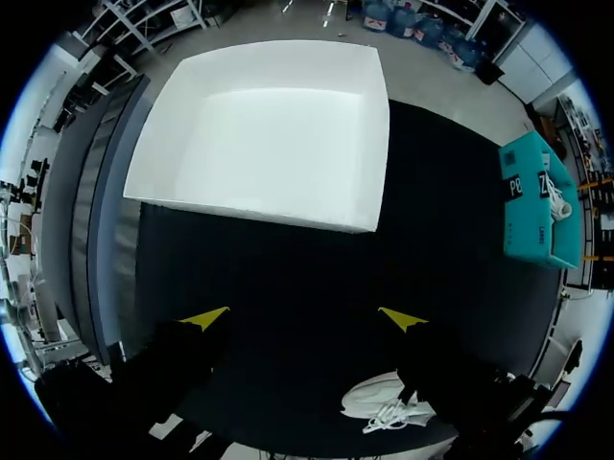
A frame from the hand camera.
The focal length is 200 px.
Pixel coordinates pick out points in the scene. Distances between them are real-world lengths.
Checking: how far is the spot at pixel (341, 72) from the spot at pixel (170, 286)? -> 56.1 centimeters
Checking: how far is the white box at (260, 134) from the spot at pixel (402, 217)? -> 31.3 centimeters
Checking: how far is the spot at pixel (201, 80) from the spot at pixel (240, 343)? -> 57.8 centimeters
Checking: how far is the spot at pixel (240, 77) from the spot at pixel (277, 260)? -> 39.5 centimeters
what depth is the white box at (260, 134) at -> 35.8 centimeters
